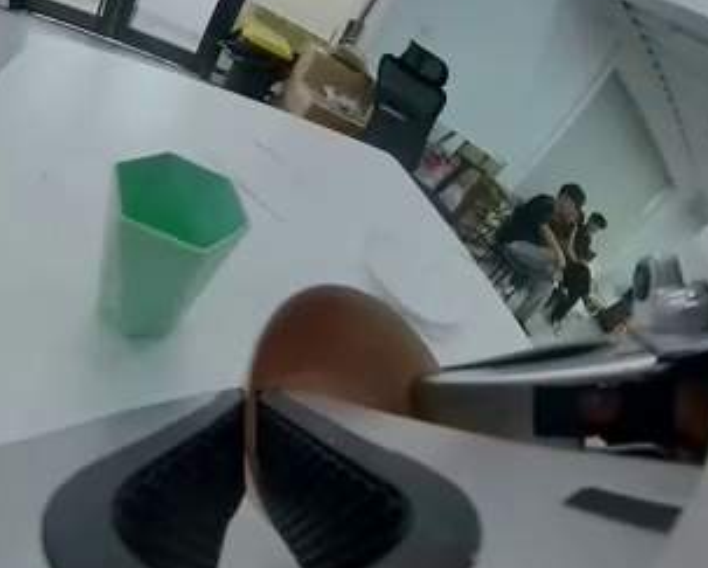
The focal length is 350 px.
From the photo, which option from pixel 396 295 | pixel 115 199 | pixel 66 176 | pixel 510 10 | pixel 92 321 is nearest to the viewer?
pixel 115 199

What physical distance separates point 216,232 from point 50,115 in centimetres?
25.1

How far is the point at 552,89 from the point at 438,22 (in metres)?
1.47

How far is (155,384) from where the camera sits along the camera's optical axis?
176 millimetres

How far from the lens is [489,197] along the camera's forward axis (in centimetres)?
366.0

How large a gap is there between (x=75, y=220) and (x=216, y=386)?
15.3 centimetres

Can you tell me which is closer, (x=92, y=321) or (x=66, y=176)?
(x=92, y=321)

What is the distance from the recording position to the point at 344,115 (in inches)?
78.87

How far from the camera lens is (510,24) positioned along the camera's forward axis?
2.44m

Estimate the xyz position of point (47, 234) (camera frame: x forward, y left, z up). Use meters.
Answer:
(0.172, 0.197, 0.026)

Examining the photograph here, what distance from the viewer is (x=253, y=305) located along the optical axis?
0.851 feet

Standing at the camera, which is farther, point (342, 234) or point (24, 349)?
point (342, 234)

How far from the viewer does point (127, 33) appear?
1.83 meters

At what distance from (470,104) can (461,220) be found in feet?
4.43

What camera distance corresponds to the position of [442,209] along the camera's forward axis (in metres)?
1.89

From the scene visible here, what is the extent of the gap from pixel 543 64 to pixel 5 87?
3767 mm

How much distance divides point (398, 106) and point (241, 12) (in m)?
1.46

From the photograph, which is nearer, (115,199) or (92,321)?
(115,199)

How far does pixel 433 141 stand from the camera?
2.53 m

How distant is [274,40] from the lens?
2.10 metres

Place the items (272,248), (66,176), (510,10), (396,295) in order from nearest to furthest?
1. (66,176)
2. (272,248)
3. (396,295)
4. (510,10)

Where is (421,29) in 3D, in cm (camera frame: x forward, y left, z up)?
(230.8, -61.9, 186.3)

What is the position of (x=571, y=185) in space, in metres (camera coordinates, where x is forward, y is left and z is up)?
(3.317, -2.161, 0.863)
